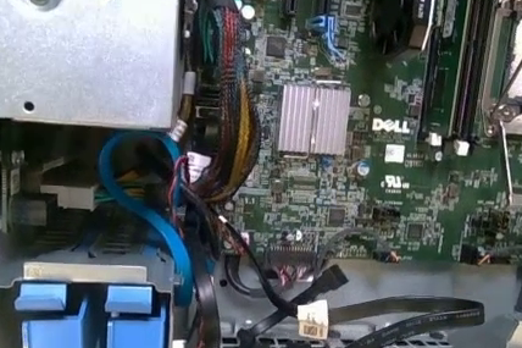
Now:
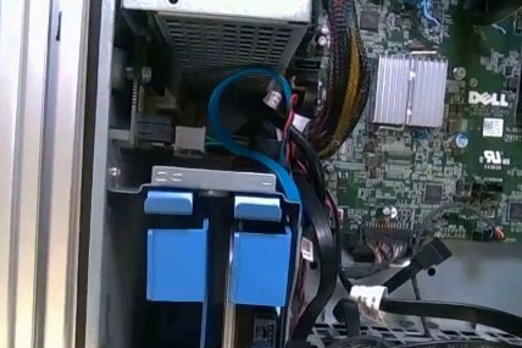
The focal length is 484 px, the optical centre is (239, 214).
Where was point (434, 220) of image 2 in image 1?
[337, 242]
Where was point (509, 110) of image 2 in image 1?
[410, 137]
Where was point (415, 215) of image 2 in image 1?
[319, 237]
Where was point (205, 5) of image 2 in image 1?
[63, 110]
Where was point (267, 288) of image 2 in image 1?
out of view
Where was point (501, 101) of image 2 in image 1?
[403, 128]
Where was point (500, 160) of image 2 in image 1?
[400, 184]
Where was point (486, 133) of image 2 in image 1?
[387, 159]
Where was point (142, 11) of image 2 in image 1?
out of view
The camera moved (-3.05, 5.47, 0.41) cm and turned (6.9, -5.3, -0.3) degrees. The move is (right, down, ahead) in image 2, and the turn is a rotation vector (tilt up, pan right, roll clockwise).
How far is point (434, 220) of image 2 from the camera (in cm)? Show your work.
Match in image 1: (337, 242)
Lens distortion: small
Without the rotation = (337, 242) rotated by (-6.9, 5.3, 0.3) degrees = (386, 303)
Shift in y = 303 - 220 = 83 px
Pixels from centre = 303 - 214 = 89 px
Depth = (focal length * move down - pixels from centre * move ahead) / shift = (484 * 5.47 - 89 * 0.41) / 83 = (2647.48 - 36.49) / 83 = 2610.99 / 83 = 31.5 cm
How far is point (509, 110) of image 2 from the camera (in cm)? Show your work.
Match in image 1: (410, 137)
Lens distortion: small
Without the rotation = (410, 137) rotated by (-6.9, 5.3, 0.3) degrees = (460, 195)
Shift in y = 195 - 110 = 85 px
Pixels from centre = 195 - 214 = -19 px
Depth = (focal length * move down - pixels from centre * move ahead) / shift = (484 * 5.47 - (-19) * 0.41) / 85 = (2647.48 - (-7.79)) / 85 = 2655.27 / 85 = 31.2 cm
